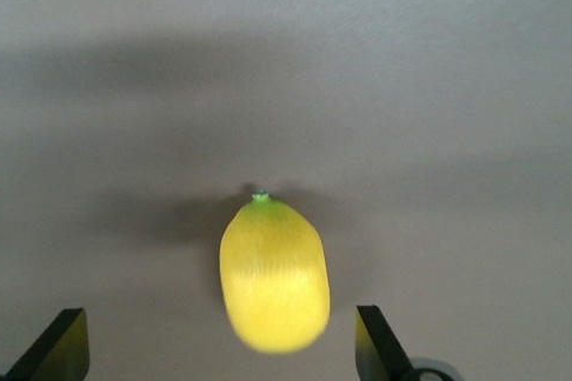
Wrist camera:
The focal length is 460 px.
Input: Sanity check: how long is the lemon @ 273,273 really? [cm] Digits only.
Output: 9.1
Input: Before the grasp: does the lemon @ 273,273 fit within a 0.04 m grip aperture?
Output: nope
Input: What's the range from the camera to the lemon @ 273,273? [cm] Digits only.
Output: 23.0
